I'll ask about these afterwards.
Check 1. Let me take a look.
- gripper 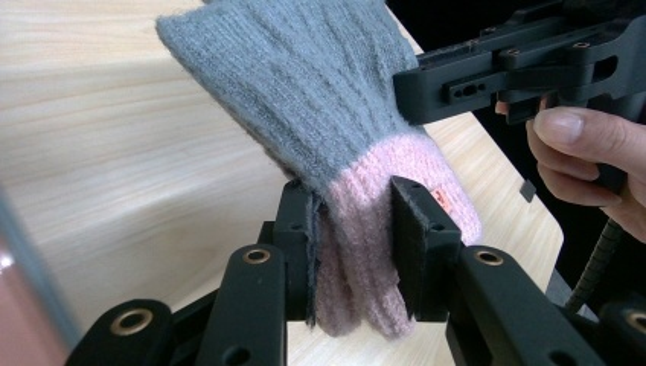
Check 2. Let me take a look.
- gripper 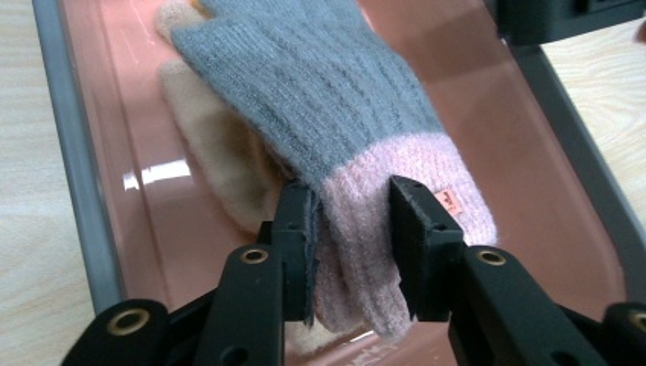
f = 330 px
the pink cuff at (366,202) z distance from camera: 8.9 cm
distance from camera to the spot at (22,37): 16.1 cm
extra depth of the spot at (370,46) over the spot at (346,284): 5.4 cm
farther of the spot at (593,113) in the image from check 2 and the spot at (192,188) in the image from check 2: the spot at (593,113) in the image from check 2
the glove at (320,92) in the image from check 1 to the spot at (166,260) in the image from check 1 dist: 15.2 cm
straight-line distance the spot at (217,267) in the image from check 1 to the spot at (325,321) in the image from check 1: 13.3 cm
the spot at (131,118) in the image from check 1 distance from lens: 22.6 cm
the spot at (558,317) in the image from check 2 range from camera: 5.1 cm
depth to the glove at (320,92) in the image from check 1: 9.8 cm
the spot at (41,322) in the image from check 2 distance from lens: 13.2 cm
